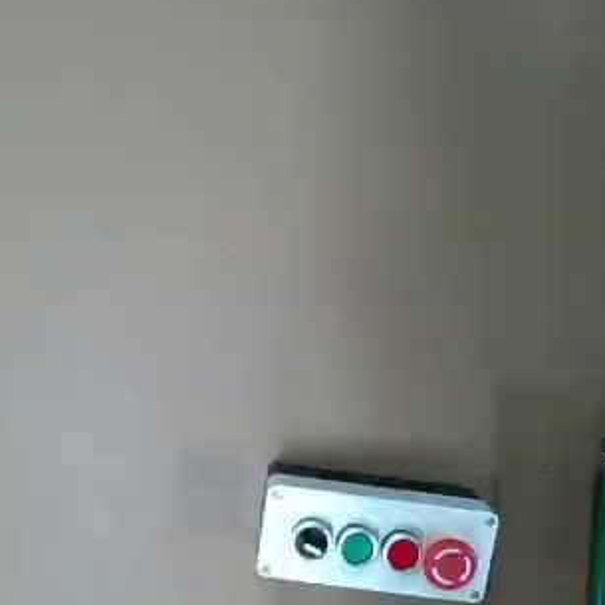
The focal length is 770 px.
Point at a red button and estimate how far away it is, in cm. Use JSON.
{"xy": [453, 558], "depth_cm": 54.8}
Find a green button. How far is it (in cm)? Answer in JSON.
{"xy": [356, 540], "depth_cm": 55.4}
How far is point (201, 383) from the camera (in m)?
0.610
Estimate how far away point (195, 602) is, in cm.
64.3
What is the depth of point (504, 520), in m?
0.630
